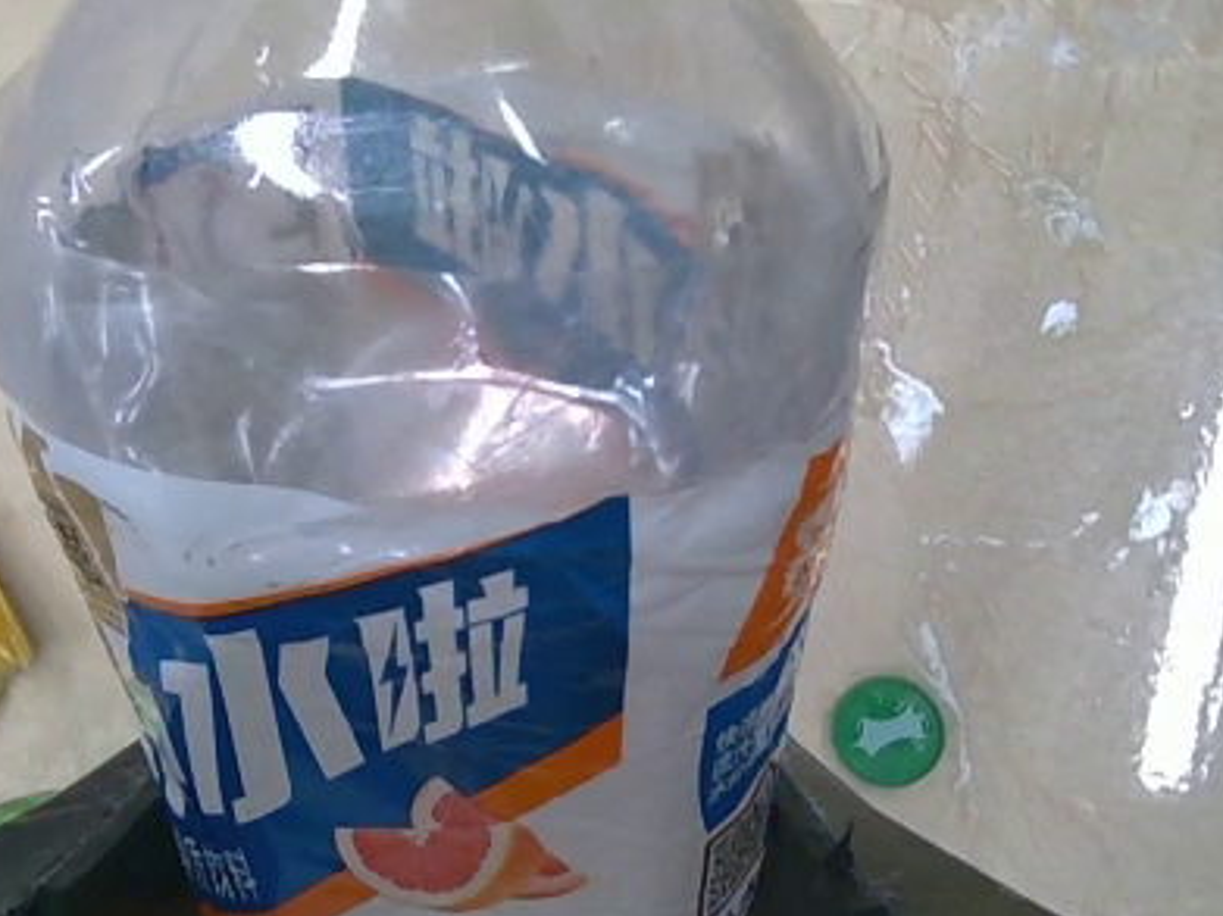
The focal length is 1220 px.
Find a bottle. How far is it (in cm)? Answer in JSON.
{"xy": [477, 711], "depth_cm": 8.5}
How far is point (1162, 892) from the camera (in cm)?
31.2
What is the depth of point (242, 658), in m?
0.083
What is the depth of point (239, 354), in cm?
8.1
